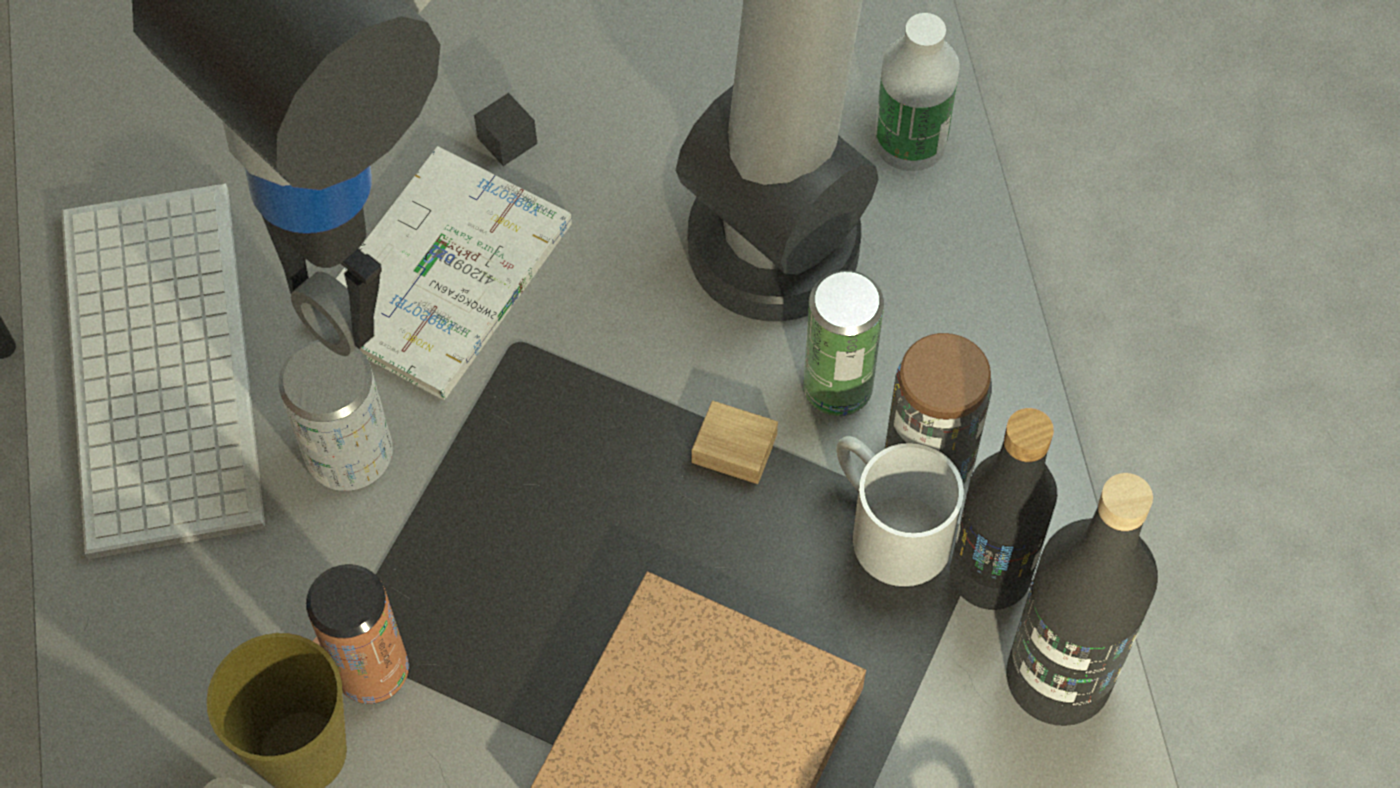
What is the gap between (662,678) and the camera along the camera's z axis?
5.156 feet

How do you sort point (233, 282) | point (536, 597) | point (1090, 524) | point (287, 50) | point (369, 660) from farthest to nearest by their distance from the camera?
point (233, 282)
point (536, 597)
point (369, 660)
point (1090, 524)
point (287, 50)

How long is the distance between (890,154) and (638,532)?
1.242 ft

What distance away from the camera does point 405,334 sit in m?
1.729

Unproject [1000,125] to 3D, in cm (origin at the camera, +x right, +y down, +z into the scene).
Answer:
(34.3, -30.6, 258.4)

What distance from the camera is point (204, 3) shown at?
1.068m

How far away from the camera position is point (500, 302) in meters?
1.741

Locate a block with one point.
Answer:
(505,129)

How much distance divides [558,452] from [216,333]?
0.280m

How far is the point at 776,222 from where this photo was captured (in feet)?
5.358

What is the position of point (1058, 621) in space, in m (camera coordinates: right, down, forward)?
(0.229, 0.146, 1.449)

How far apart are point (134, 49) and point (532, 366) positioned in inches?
17.85

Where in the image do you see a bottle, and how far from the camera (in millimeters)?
(1006, 516), 1505 millimeters

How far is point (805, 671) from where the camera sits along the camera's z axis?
1573 mm

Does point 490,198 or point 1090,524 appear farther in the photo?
point 490,198

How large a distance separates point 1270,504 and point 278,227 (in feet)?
4.618

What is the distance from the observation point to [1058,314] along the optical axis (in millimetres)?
2469

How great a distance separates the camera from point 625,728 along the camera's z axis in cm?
155.5

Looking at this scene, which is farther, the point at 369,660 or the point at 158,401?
the point at 158,401
